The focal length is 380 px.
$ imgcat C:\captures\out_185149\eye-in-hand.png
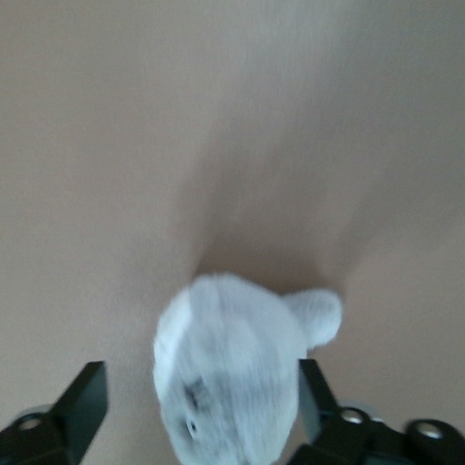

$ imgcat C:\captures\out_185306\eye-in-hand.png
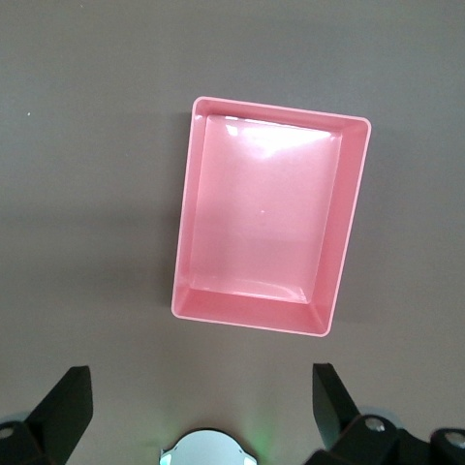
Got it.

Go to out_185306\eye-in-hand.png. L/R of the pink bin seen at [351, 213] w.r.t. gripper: right
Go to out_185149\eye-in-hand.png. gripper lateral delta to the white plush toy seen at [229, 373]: 12 millimeters right
